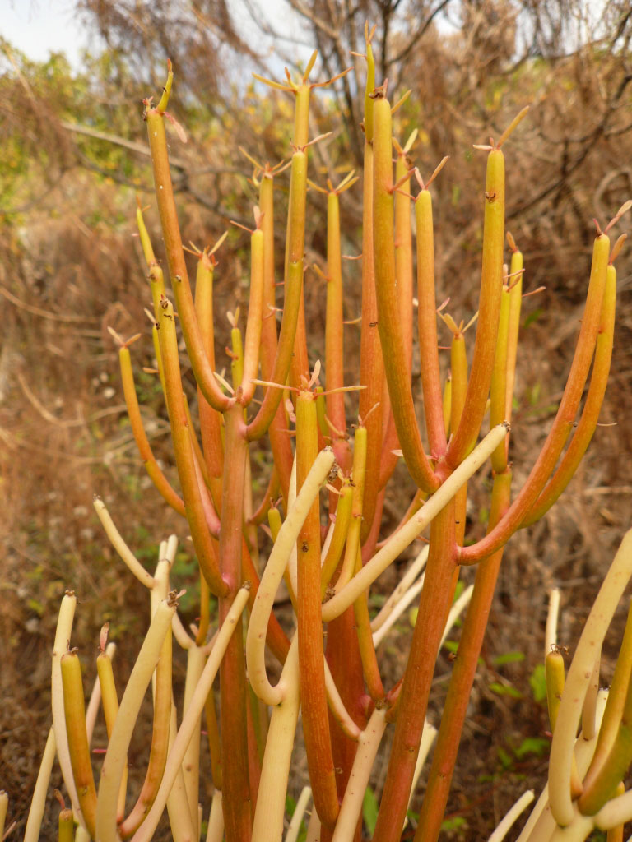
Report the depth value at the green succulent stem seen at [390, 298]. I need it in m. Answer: Approximately 0.321 m.
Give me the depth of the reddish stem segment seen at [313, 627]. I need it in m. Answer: Approximately 0.335 m.
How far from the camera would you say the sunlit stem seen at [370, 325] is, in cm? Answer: Approximately 41.4 cm.
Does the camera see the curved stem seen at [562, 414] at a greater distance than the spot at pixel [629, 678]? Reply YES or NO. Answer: YES.
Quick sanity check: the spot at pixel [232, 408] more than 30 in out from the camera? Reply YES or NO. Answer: NO.
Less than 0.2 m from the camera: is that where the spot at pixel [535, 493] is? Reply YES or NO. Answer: NO.
